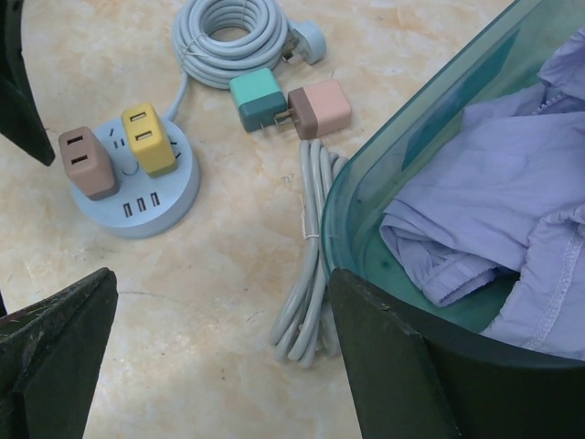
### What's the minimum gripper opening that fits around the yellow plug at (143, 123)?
2.8 cm wide.

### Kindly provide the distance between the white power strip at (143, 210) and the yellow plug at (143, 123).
Approximately 7.0 cm.

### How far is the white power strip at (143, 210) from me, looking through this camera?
Somewhere near 32.1 cm.

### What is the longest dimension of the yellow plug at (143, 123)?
I make the yellow plug at (143, 123) about 5.6 cm.

